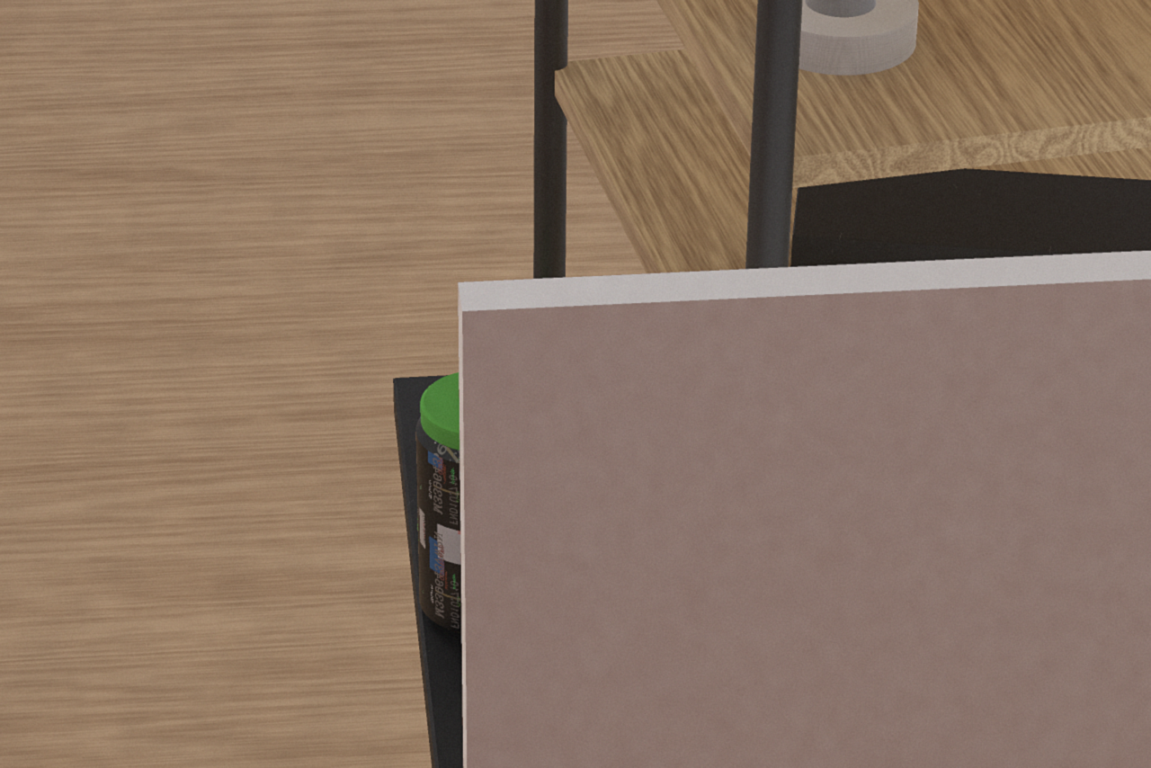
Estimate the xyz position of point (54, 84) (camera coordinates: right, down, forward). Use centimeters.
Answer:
(-63.1, -36.2, 391.7)

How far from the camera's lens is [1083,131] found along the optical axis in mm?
1401

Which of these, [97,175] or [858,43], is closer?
[858,43]

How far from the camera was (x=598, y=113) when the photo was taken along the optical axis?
1.727m

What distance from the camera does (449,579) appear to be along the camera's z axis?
1847mm

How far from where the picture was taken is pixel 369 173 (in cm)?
374.2

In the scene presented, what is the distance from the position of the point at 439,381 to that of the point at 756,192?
49.3cm

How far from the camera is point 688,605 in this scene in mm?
1243

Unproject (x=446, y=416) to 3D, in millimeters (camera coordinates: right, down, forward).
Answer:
(-72, 18, 1803)

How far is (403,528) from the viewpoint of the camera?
315.0cm

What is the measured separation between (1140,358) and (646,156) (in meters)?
0.528

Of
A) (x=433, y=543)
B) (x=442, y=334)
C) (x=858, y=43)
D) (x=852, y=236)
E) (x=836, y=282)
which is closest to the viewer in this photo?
(x=836, y=282)

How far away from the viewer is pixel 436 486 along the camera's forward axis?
5.962 feet

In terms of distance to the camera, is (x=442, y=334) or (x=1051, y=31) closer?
(x=1051, y=31)

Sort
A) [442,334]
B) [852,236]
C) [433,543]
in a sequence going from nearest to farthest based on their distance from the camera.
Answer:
[852,236] < [433,543] < [442,334]

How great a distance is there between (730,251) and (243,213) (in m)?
2.106

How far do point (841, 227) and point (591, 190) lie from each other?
2.182 m

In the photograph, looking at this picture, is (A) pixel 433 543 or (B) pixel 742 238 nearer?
(B) pixel 742 238

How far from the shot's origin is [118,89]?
3.909 m

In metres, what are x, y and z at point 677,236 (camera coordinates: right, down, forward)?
(0.051, -0.074, 1.620)

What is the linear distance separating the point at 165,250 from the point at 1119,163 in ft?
6.699

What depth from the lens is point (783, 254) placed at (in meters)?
1.388

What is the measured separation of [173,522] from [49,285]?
47.8 centimetres
